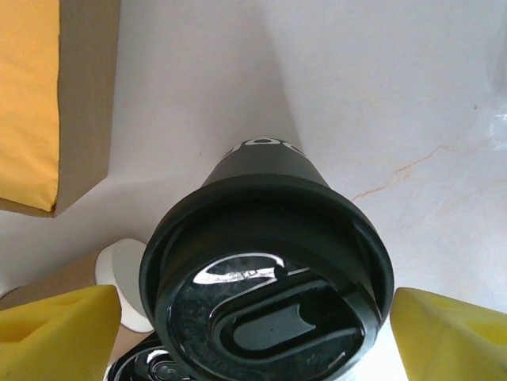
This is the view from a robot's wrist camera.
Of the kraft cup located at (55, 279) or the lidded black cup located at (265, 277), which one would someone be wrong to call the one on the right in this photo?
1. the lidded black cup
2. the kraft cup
2.
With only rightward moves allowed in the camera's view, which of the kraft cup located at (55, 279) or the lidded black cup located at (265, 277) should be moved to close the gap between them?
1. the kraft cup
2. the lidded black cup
1.
